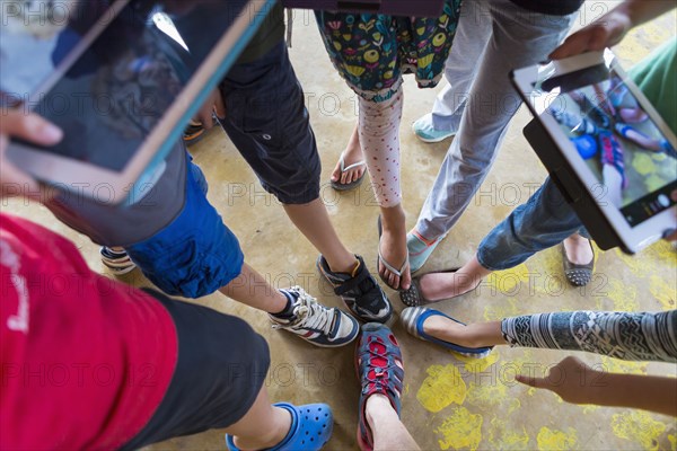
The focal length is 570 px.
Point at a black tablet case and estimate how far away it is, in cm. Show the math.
Position in the image: (572, 187)
Opposite edges: (528, 123), (627, 253)
Apparent span = sqrt((627 - 528)**2 + (253 - 123)**2) = 163 px
True span ~ 20.6 cm
Distance from the camera = focal length * true span / apparent span = 570 * 20.6 / 163 = 72.0 cm
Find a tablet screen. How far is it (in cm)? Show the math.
Position in the image: (615, 141)
Opposite edges: (570, 72), (662, 210)
Apparent span = sqrt((662 - 570)**2 + (210 - 72)**2) = 166 px
True span ~ 20.0 cm
Distance from the camera = focal length * true span / apparent span = 570 * 20.0 / 166 = 68.7 cm
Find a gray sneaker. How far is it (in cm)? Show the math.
Position in the image: (317, 321)
Opposite edges: (269, 315), (355, 336)
Apparent span = sqrt((355 - 269)**2 + (336 - 315)**2) = 89 px
True span ~ 18.8 cm
Distance from the camera = focal length * true span / apparent span = 570 * 18.8 / 89 = 120.4 cm
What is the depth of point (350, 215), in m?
1.40
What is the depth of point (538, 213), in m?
0.94
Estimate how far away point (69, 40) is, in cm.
55.2
